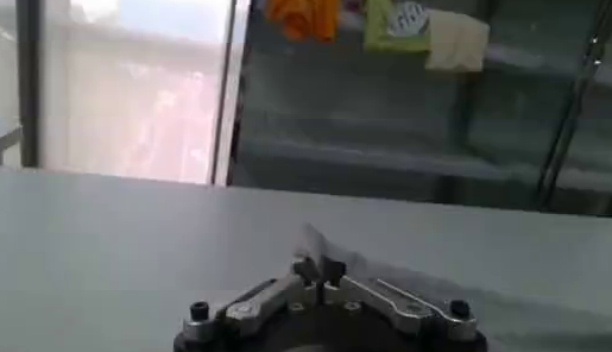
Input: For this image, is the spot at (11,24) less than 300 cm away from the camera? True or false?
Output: True
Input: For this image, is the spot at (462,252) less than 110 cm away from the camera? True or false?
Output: True
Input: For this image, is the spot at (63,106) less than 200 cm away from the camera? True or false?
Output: True
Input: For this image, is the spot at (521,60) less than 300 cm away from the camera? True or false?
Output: True
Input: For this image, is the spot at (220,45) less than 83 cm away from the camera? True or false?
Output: False
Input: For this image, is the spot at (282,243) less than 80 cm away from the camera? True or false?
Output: True
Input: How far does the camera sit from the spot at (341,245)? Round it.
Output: Around 42 cm
